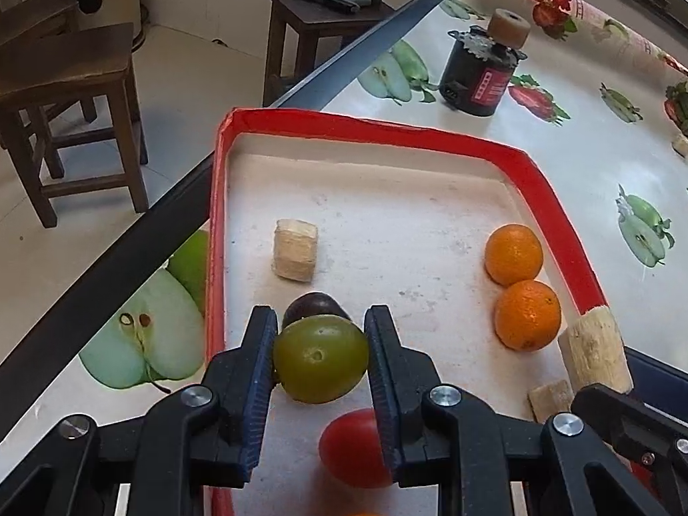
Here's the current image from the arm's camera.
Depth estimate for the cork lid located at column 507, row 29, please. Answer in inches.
around 11.0 inches

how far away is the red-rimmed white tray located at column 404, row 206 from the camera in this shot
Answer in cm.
around 23.4 centimetres

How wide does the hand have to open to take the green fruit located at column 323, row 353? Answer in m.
around 0.026 metres

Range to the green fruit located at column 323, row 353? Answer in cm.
around 10.3 centimetres

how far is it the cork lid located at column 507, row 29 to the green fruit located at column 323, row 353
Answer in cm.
around 29.4 centimetres

